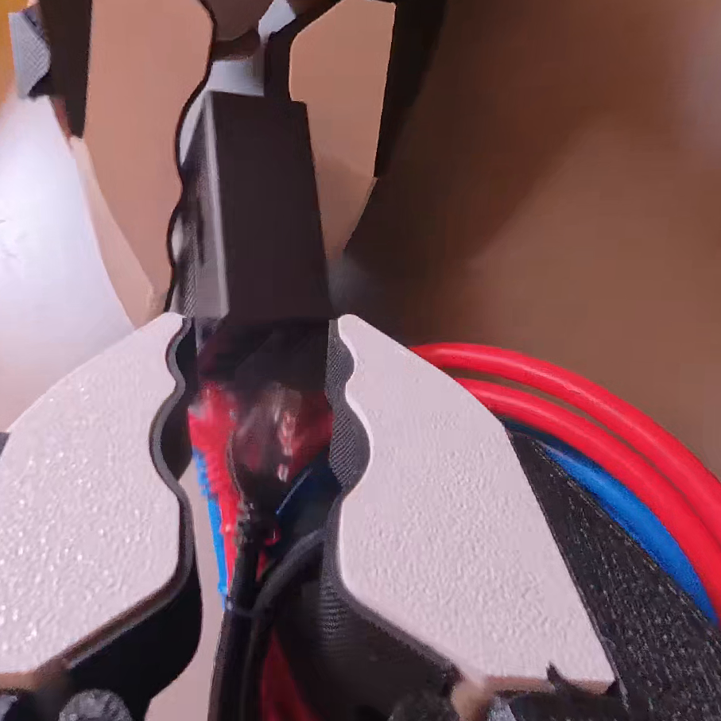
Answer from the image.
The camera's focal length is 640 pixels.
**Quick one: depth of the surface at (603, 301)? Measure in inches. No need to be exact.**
About 8 in

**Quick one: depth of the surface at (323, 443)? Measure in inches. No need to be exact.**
About 6 in

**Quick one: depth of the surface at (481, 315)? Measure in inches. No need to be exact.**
About 8 in

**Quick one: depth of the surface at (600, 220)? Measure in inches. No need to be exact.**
About 8 in

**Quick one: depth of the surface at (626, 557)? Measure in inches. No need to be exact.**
About 3 in

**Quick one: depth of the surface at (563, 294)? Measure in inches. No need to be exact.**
About 8 in

